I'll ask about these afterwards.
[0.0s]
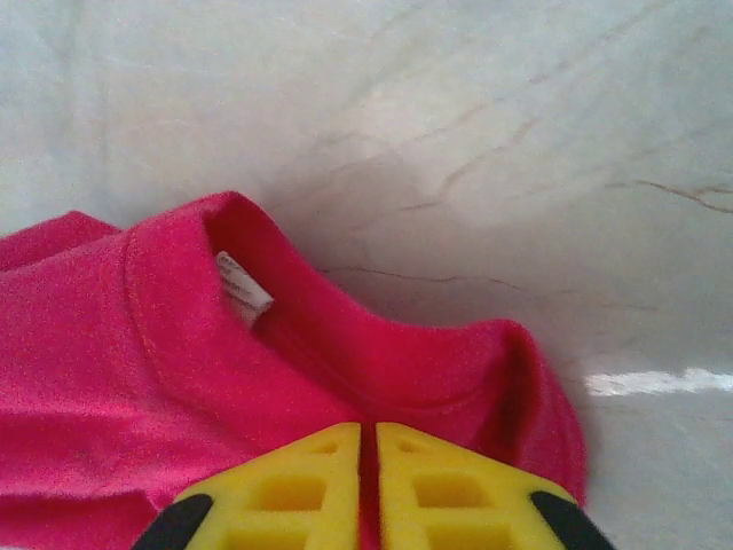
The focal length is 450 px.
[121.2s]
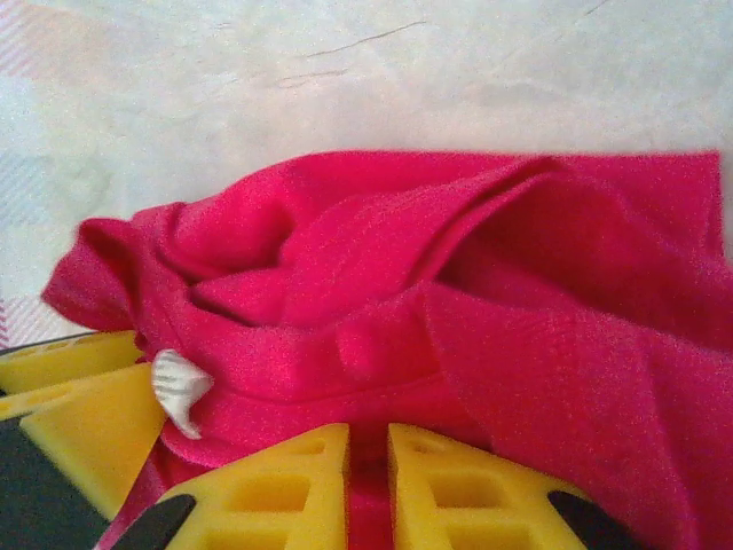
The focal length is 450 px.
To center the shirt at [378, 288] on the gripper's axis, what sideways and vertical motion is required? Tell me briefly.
About 2 mm right and 29 mm up.

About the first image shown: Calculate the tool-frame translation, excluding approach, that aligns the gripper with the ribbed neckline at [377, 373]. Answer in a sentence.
You'd go 2 mm right and 6 mm up.

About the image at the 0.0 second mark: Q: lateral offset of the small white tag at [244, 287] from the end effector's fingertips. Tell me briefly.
Approximately 29 mm left.

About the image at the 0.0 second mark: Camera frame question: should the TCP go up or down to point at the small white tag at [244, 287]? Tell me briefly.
Should be up.

